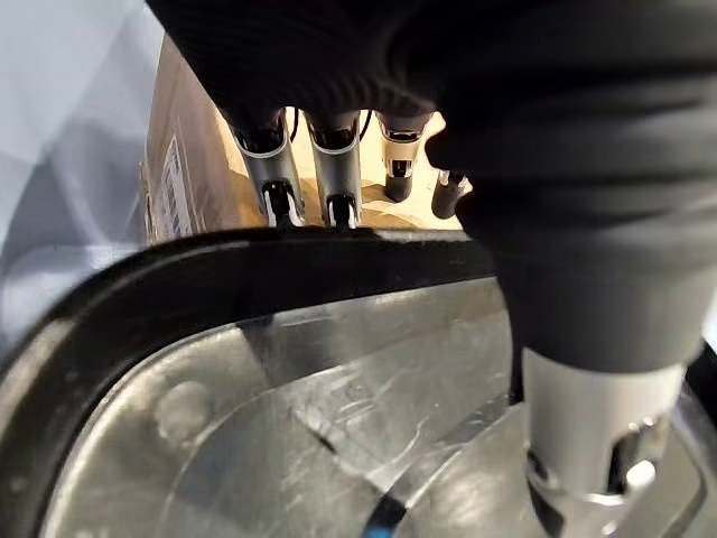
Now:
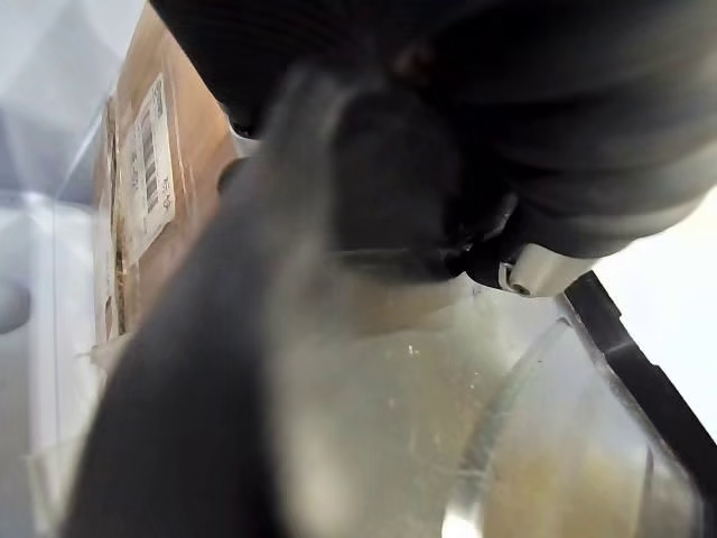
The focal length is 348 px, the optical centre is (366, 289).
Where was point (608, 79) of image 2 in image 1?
on the gripper
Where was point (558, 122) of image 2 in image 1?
on the gripper
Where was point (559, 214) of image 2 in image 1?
on the gripper
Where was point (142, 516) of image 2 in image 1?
on the gripper
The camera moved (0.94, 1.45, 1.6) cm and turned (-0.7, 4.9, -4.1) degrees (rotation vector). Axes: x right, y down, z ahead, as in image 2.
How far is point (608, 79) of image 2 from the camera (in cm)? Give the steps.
Match in image 1: it moves with the camera, so can't triangulate
Depth ≈ 4.5 cm
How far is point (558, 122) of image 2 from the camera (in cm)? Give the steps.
Match in image 1: it moves with the camera, so can't triangulate
Depth ≈ 5.3 cm
